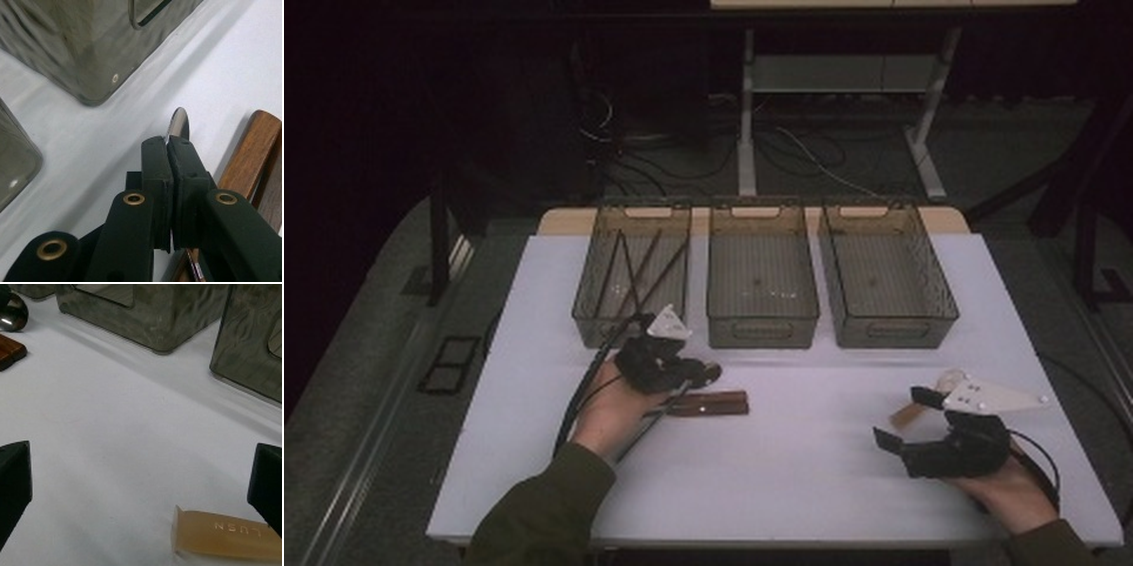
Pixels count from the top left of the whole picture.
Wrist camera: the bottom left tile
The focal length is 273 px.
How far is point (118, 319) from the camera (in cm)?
24.2
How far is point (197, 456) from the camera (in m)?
0.161
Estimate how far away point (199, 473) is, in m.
0.153
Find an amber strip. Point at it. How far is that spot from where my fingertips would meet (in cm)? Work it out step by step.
Where the fingertips would meet: at (134, 455), depth ≈ 11.2 cm
Amber strip: at (223, 533), depth ≈ 11.6 cm
Ahead = object depth - fingertip depth = 11.6 - 11.2 = 0.4 cm
Right of the fingertips ≈ 3.9 cm
Down from the fingertips ≈ 3.4 cm
Total distance = √(ahead² + right² + down²) = √(0.4² + 3.9² + 3.4²) = 5.2 cm
